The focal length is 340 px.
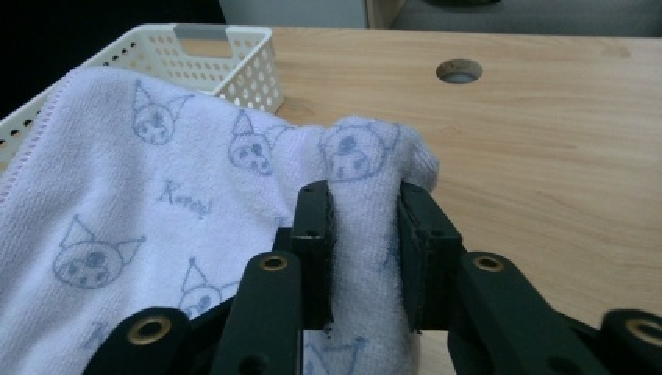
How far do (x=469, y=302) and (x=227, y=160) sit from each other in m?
0.086

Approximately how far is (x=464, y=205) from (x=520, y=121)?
113mm

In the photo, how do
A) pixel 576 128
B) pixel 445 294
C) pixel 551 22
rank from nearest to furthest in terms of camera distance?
1. pixel 445 294
2. pixel 576 128
3. pixel 551 22

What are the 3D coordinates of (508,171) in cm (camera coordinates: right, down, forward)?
(14.6, -1.3, 27.9)

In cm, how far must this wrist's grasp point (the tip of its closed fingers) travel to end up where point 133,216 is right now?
7.7

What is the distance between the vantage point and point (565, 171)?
0.269 metres

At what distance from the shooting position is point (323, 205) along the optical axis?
3.34 inches

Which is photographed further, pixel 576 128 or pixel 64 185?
pixel 576 128

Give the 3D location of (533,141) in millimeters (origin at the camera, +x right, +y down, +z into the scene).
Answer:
(176, -40, 294)

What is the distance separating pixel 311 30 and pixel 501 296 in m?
0.515

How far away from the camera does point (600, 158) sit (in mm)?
270

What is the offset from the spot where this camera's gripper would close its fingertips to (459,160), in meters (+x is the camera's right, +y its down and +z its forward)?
(0.104, -0.030, 0.183)

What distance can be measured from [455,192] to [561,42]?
0.249 m

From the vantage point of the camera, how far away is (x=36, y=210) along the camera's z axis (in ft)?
0.364

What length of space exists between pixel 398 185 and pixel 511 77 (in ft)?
1.080

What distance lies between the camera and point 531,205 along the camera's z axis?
0.836 ft

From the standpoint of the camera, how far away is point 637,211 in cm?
23.7

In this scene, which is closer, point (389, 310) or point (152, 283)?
point (389, 310)

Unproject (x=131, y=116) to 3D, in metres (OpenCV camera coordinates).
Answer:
(-0.077, -0.028, 0.132)

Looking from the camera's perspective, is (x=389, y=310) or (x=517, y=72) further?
(x=517, y=72)

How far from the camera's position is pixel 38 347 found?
98 millimetres

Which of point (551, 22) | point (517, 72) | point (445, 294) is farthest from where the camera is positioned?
point (551, 22)

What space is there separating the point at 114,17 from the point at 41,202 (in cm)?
128.3

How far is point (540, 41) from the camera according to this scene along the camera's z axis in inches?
15.13

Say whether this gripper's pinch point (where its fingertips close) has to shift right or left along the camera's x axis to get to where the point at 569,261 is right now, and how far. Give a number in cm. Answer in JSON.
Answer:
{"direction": "right", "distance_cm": 15.0}

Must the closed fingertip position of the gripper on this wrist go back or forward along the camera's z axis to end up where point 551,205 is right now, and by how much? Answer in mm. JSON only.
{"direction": "forward", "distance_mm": 139}

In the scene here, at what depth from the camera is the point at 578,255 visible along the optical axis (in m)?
0.225
